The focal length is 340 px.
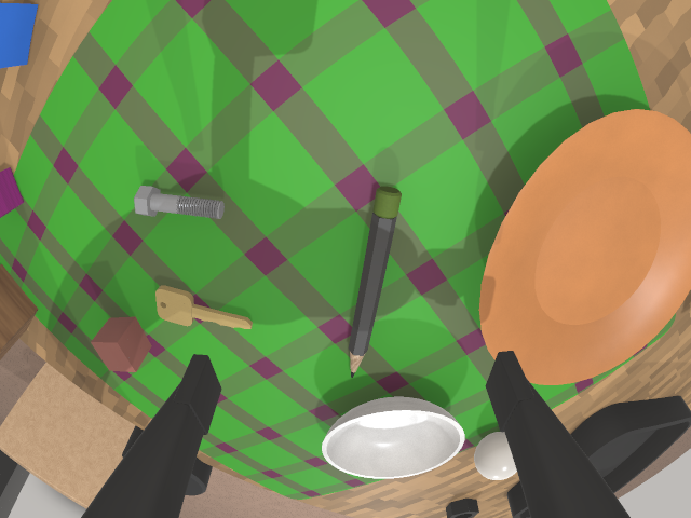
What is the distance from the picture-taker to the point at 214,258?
15.6 centimetres

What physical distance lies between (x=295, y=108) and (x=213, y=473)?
2066mm

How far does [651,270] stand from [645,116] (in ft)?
0.336

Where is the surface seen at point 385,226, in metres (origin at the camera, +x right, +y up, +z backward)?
(0.016, 0.013, -0.136)

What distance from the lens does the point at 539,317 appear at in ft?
0.533

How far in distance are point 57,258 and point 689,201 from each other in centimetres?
36.3

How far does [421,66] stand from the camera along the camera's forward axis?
0.113 meters

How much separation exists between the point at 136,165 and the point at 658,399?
0.458 metres

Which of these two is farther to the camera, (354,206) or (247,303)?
(247,303)

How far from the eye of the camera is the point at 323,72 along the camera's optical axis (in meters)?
0.116

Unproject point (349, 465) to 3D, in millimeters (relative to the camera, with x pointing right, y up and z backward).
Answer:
(3, -142, -208)

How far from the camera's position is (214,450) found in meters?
0.249

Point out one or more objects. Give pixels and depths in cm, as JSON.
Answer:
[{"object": "block", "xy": [122, 344], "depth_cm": 16.0}, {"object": "ball", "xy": [495, 457], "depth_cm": 19.9}, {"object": "bowl", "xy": [392, 438], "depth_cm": 22.0}, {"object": "key", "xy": [187, 311], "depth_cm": 16.8}, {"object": "bolt", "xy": [176, 204], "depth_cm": 13.2}, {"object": "plate", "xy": [593, 250], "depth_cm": 14.4}]

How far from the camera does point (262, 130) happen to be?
0.127m

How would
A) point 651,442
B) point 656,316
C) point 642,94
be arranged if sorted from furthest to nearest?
point 651,442, point 656,316, point 642,94

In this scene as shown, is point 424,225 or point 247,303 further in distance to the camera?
point 247,303

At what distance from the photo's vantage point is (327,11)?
0.340 ft

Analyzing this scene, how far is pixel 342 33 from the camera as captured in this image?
10.8 centimetres
